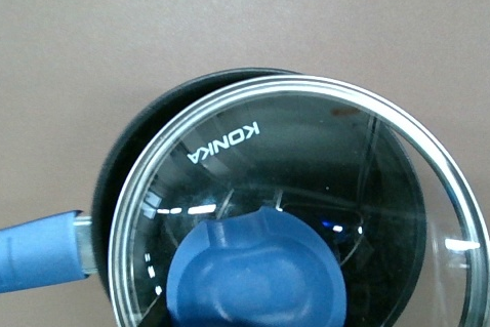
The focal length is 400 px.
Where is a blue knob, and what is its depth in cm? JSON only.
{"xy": [256, 293], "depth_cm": 11.9}
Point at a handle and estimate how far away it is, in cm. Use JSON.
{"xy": [31, 254], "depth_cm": 20.6}
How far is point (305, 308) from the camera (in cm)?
11.9
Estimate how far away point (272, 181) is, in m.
0.167
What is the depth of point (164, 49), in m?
0.268
